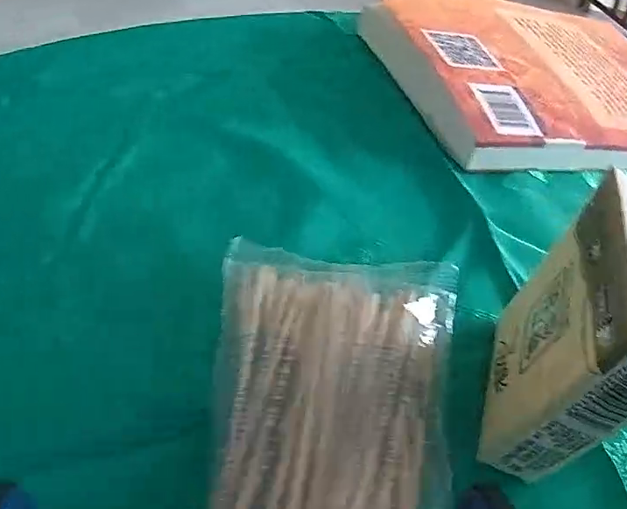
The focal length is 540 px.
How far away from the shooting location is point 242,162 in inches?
8.74

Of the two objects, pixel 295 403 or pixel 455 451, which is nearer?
pixel 295 403

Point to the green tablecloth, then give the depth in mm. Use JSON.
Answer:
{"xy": [59, 226], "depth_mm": 190}

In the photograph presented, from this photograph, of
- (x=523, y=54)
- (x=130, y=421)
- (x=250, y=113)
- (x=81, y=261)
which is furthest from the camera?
(x=523, y=54)

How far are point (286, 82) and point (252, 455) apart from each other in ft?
0.677

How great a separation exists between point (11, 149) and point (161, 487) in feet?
0.582

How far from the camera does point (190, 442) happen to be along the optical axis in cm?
13.9

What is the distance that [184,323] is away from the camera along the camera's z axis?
6.53 inches

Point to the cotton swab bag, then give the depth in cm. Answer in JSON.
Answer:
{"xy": [322, 488], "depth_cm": 10.6}

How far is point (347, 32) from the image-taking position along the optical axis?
1.050ft

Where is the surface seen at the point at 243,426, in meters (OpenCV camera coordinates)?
(-0.016, 0.040, 0.120)

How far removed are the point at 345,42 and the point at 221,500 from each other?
10.92 inches

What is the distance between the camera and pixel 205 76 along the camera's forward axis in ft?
0.882

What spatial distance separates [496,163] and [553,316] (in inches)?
4.57

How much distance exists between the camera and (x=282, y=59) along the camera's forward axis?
0.943 feet

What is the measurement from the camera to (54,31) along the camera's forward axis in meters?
1.475

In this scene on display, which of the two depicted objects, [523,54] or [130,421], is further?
[523,54]

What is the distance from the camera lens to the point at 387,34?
28.5 cm

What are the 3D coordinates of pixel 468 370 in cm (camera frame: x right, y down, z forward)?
(5.0, 3.5, 16.4)
